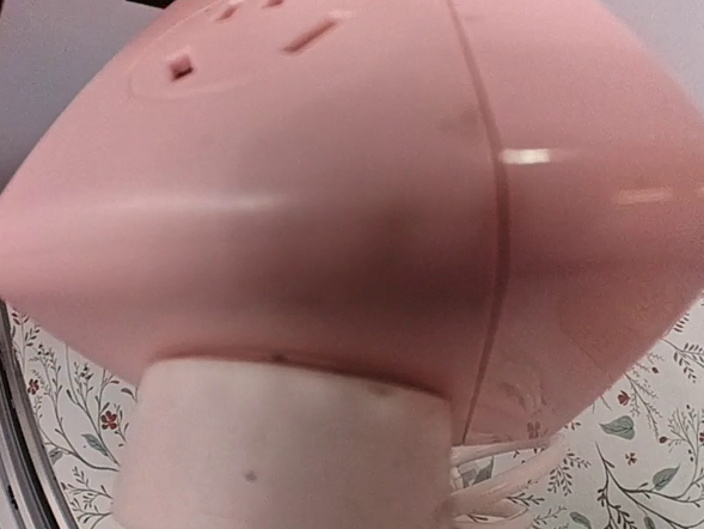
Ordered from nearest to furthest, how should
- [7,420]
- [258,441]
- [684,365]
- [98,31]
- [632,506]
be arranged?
[258,441] → [632,506] → [7,420] → [684,365] → [98,31]

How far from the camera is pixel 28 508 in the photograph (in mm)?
207

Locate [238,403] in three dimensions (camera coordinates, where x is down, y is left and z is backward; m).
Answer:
(0.015, 0.012, -0.041)

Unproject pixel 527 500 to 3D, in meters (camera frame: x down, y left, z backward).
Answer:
(0.159, -0.119, -0.227)

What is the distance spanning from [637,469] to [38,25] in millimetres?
779

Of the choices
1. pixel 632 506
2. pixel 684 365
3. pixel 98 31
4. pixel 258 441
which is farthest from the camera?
pixel 98 31

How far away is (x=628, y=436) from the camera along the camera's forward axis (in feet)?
0.804

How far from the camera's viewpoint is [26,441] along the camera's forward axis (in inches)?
9.45

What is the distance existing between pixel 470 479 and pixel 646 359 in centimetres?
18.8

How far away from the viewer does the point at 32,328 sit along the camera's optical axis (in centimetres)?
30.0

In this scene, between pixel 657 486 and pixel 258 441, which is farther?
pixel 657 486

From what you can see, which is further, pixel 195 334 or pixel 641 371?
pixel 641 371

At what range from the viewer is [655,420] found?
0.249 meters

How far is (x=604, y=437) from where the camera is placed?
247mm

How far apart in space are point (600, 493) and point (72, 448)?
1.295ft

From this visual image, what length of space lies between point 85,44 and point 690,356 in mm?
780

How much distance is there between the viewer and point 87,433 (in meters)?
0.250

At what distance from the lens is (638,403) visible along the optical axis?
0.259 metres

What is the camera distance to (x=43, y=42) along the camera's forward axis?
0.368 metres

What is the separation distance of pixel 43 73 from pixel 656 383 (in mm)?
764

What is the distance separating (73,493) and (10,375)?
5.35 inches

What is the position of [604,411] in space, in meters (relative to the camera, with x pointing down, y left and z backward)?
(0.113, -0.194, -0.259)

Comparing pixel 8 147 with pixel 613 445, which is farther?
pixel 8 147
